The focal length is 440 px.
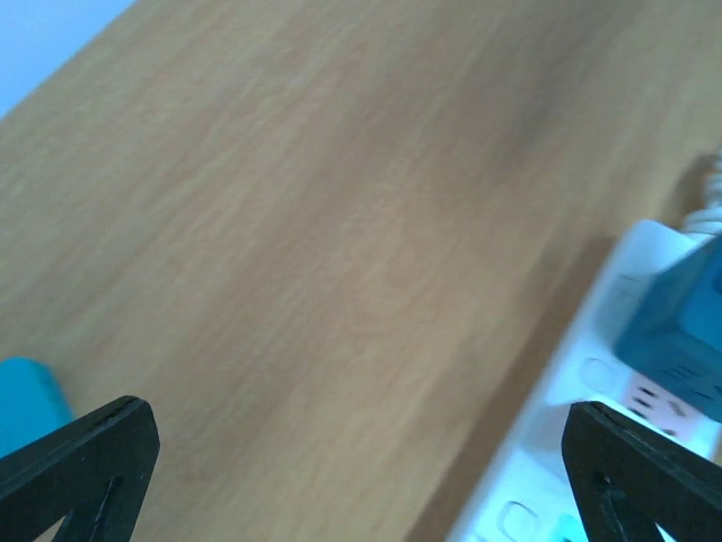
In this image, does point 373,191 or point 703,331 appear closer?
point 703,331

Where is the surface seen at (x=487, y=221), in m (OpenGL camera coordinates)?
(0.088, 0.031, -0.298)

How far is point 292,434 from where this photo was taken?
0.26 m

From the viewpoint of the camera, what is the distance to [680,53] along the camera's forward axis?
341mm

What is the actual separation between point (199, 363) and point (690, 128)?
1.236ft

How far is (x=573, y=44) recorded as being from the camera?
35.3 centimetres

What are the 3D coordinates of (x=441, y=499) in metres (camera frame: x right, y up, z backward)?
(0.045, -0.125, -0.236)

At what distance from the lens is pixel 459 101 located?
0.34 metres

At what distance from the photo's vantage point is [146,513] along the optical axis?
0.24 m

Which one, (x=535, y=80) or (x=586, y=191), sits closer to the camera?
(x=586, y=191)

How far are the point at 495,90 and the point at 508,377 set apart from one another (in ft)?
0.72

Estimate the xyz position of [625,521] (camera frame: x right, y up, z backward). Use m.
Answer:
(0.049, -0.046, -0.079)

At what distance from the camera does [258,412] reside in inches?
10.29

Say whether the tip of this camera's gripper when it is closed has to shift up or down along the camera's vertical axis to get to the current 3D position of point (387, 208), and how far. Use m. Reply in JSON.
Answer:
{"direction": "up", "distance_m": 0.075}

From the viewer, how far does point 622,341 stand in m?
0.23

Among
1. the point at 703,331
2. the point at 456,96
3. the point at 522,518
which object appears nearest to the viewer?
the point at 703,331

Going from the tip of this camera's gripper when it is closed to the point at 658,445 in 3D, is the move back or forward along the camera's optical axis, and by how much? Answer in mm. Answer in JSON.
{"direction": "back", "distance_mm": 23}

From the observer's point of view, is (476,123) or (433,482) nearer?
(433,482)

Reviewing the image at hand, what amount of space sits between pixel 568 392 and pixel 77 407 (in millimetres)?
286

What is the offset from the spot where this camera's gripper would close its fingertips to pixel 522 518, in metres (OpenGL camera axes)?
(0.077, -0.083, -0.109)

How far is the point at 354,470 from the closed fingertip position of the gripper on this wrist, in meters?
0.17

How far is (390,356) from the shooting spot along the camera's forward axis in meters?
0.27

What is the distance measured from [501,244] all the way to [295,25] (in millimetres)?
266

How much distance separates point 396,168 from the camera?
1.050 feet

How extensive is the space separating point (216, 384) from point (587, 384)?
21.0 cm

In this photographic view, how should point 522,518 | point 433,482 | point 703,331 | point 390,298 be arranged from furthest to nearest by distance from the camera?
point 390,298 → point 433,482 → point 522,518 → point 703,331

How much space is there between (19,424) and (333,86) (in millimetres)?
312
